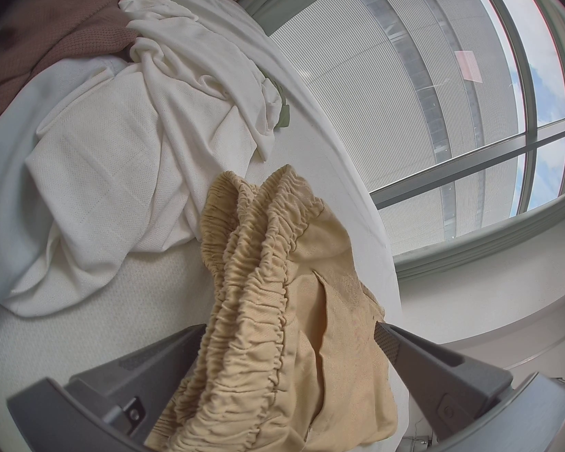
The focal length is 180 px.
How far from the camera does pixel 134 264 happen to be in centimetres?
7.4

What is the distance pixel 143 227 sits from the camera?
7.2 cm

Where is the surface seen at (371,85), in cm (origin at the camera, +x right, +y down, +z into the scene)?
(51.2, -84.3, 81.9)

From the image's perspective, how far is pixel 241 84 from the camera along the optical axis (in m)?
0.122

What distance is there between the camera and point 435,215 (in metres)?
1.190

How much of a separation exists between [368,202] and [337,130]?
53.1cm

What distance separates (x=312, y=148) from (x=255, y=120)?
0.237 m

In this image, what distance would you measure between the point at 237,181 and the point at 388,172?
1.421 meters

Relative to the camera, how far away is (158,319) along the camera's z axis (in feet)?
0.238

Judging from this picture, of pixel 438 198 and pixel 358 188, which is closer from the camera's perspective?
pixel 358 188

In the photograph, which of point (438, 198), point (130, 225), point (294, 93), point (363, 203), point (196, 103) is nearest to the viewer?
point (130, 225)

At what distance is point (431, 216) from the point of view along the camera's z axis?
1208 mm

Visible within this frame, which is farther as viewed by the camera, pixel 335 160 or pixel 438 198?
pixel 438 198

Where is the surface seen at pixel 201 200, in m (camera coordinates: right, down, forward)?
(-0.046, -0.015, 0.097)

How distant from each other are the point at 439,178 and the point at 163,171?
1.537 m

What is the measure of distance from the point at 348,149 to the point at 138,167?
1.280 meters

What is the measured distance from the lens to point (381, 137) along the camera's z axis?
102.2 centimetres

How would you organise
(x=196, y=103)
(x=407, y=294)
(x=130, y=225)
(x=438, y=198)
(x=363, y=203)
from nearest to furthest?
(x=130, y=225)
(x=196, y=103)
(x=363, y=203)
(x=438, y=198)
(x=407, y=294)

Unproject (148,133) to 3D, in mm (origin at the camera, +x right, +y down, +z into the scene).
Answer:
(-64, -45, 68)

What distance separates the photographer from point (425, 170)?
109.4 centimetres

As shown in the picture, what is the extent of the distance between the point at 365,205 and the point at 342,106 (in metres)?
0.694

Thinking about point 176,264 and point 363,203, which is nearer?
point 176,264

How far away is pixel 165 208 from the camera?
8.2 cm
